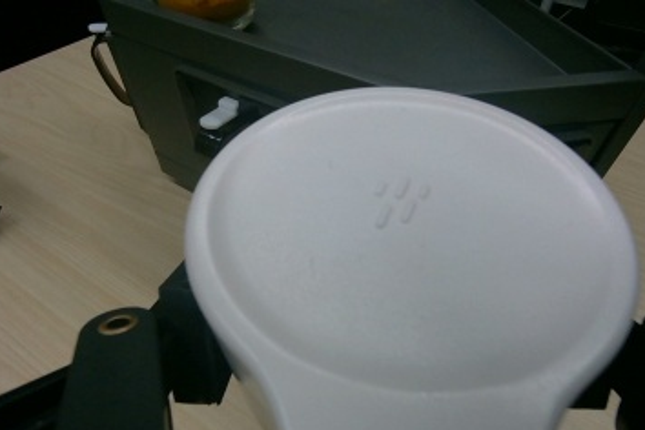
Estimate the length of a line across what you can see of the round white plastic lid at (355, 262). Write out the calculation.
True size ~ 8.0 cm
Opposite edges: (186, 262), (636, 262)
Size in pixels = 636 - 186 = 450 px
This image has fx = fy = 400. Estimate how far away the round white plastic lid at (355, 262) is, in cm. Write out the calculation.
Depth = focal length * true size / size in pixels = 400 * 8.0 / 450 = 7.1 cm
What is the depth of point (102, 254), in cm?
27.3
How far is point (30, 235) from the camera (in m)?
0.282
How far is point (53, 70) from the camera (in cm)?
44.1
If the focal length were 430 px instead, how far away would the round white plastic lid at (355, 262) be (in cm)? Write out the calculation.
Depth = focal length * true size / size in pixels = 430 * 8.0 / 450 = 7.6 cm
